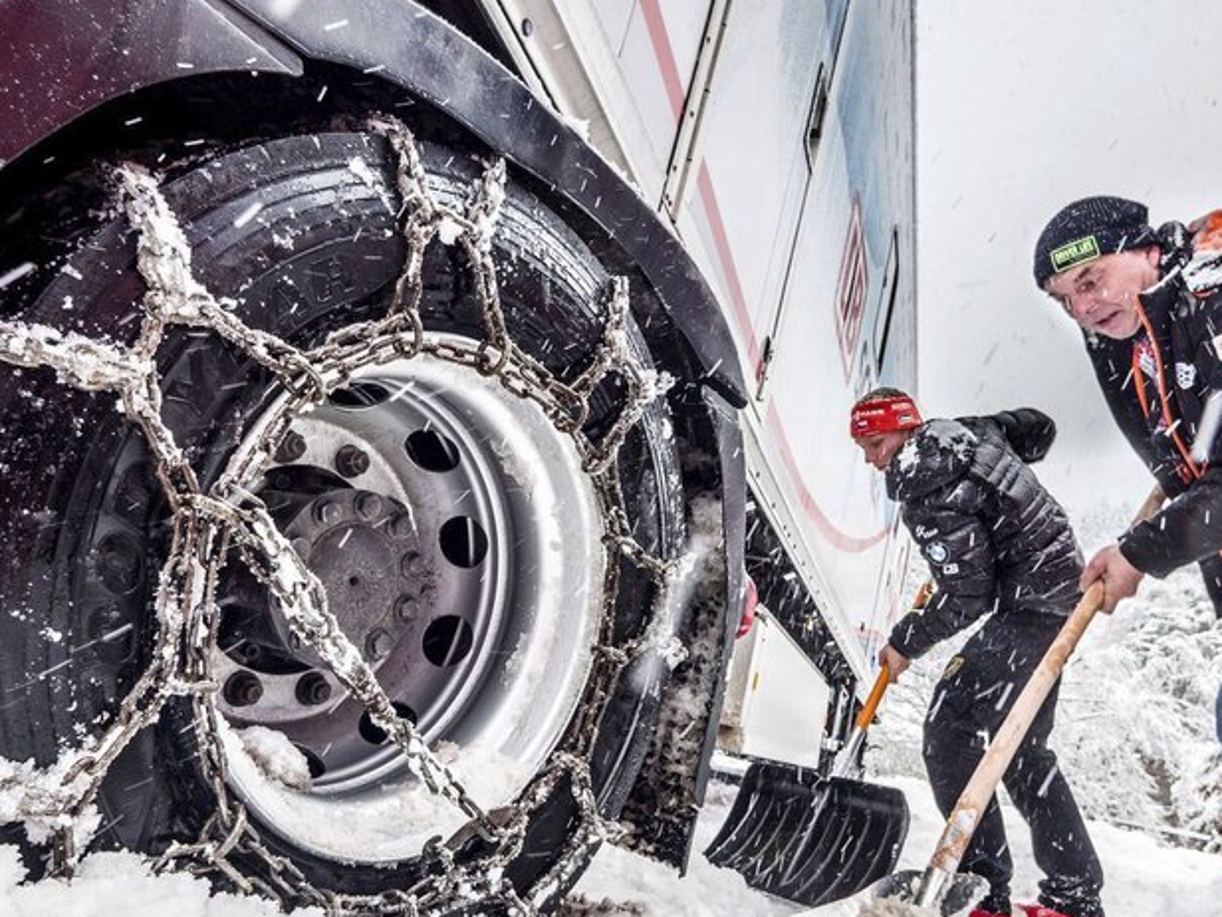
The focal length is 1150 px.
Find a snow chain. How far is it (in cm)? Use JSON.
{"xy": [274, 566], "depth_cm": 111.3}
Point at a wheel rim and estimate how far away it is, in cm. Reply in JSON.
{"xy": [417, 606], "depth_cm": 142.3}
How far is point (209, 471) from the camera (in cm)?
104.8
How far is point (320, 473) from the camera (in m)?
1.378
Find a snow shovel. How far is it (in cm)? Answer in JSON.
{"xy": [937, 882], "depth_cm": 211.3}
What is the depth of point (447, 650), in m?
1.498
